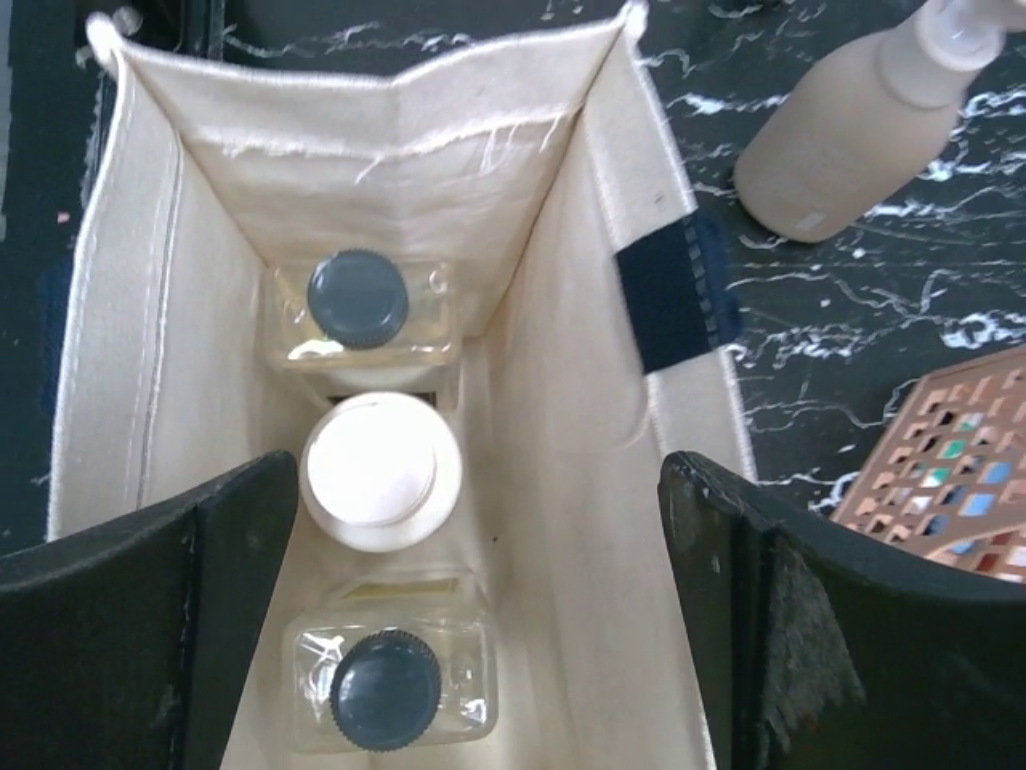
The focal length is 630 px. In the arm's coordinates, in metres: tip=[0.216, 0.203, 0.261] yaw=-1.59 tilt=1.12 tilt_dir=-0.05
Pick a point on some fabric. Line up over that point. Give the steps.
Fabric: pixel (515, 159)
Going straight down, the gripper lands at: (463, 497)
Gap right in the picture ≈ 0.012 m
Gap up in the picture ≈ 0.102 m
Picture right, in the arm's axes = (cos(yaw), sin(yaw)) = (cos(-1.59), sin(-1.59)) = (-0.019, -1.000)
Picture up, in the arm's axes = (-sin(yaw), cos(yaw)) = (1.000, -0.019)
Move = gap right * picture right + gap up * picture up = 0.012 * (-0.019, -1.000) + 0.102 * (1.000, -0.019) = (0.102, -0.014) m
Goal = tip + move = (0.216, 0.203) + (0.102, -0.014) = (0.318, 0.189) m
Distance to move = sqrt(0.102^2 + (-0.014)^2) = 0.103 m
Lined up already (within 0.02 m)? 0.103 >= 0.02, so no
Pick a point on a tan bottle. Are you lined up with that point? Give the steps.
Tan bottle: pixel (871, 113)
Going straight down, the gripper lands at: (463, 497)
Gap right in the picture ≈ 0.208 m
Gap up in the picture ≈ 0.198 m
Picture right, in the arm's axes = (cos(yaw), sin(yaw)) = (cos(-1.59), sin(-1.59)) = (-0.019, -1.000)
Picture up, in the arm's axes = (-sin(yaw), cos(yaw)) = (1.000, -0.019)
Move = gap right * picture right + gap up * picture up = 0.208 * (-0.019, -1.000) + 0.198 * (1.000, -0.019) = (0.194, -0.212) m
Goal = tip + move = (0.216, 0.203) + (0.194, -0.212) = (0.410, -0.009) m
Distance to move = sqrt(0.194^2 + (-0.212)^2) = 0.287 m
Lined up (within 0.02 m)? 0.287 >= 0.02, so no
